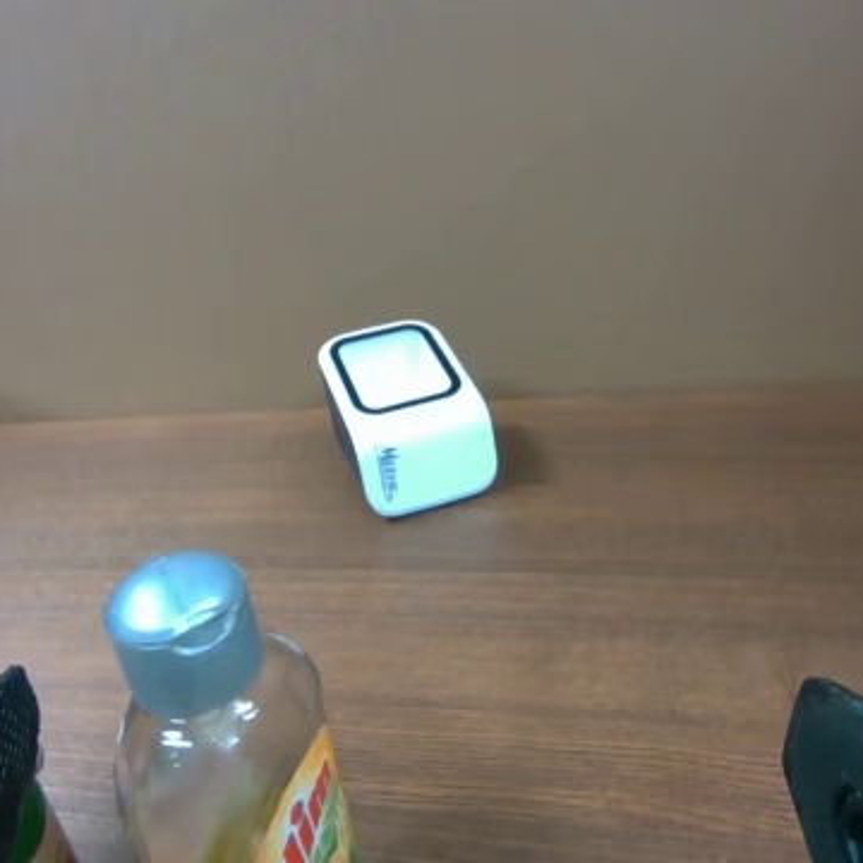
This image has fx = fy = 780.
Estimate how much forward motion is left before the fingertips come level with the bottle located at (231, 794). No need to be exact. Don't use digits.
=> Five centimetres.
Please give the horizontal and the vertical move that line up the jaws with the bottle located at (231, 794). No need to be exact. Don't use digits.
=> Left four centimetres, down eight centimetres.
